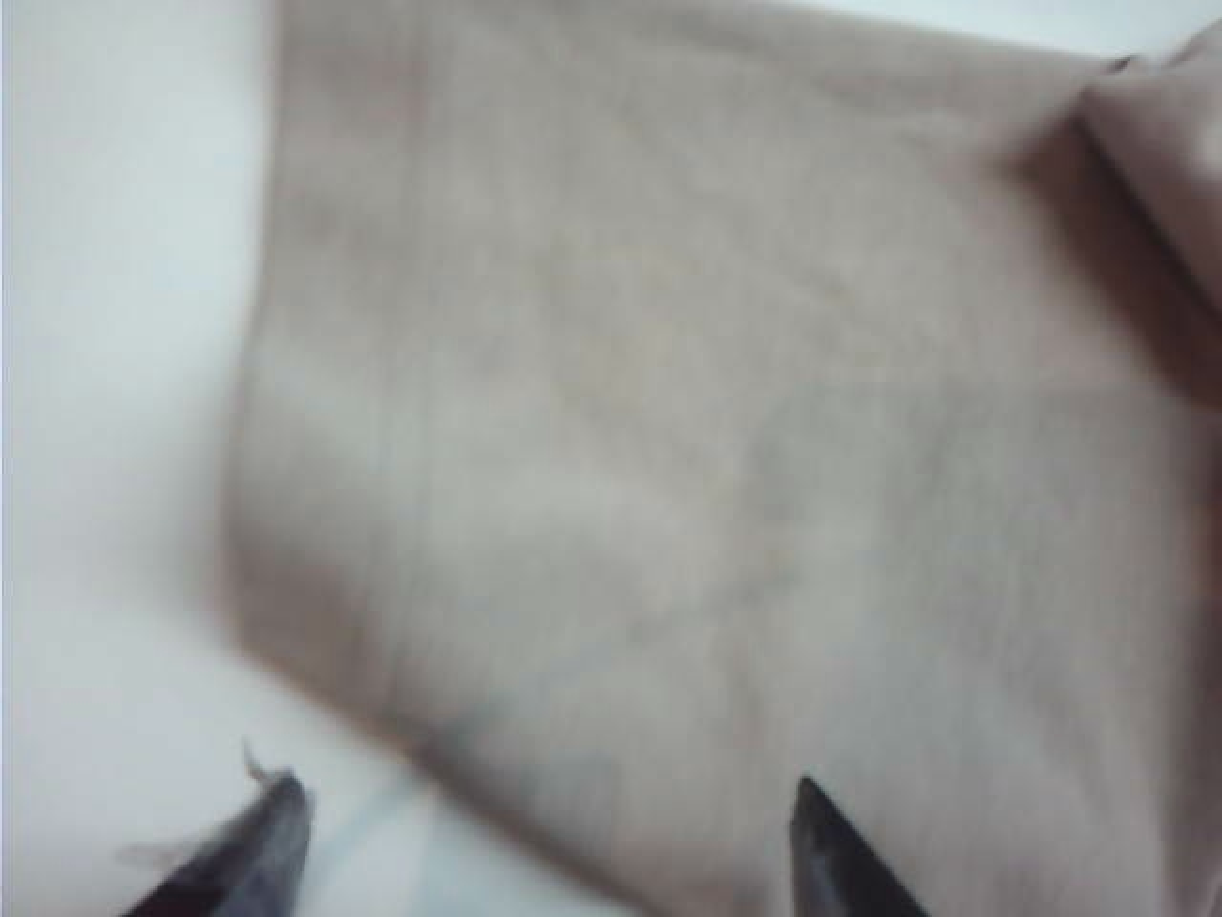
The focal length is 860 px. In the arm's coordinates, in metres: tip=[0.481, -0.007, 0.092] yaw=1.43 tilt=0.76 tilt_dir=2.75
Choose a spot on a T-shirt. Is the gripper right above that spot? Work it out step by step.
T-shirt: at (671, 381)
Where the gripper would land: (497, 756)
Offset right in the picture ~ 0.027 m
Offset up in the picture ~ 0.065 m
Picture right, in the arm's axes = (cos(yaw), sin(yaw)) = (cos(1.43), sin(1.43)) = (0.140, 0.990)
Picture up, in the arm's axes = (-sin(yaw), cos(yaw)) = (-0.990, 0.140)
Move = offset right * picture right + offset up * picture up = 0.027 * (0.140, 0.990) + 0.065 * (-0.990, 0.140) = (-0.061, 0.036) m
New position = tip + move = (0.481, -0.007) + (-0.061, 0.036) = (0.420, 0.029) m
Length of the move = sqrt((-0.061)**2 + 0.036**2) = 0.071 m
Lined up (within 0.02 m)? 0.071 >= 0.02, so no
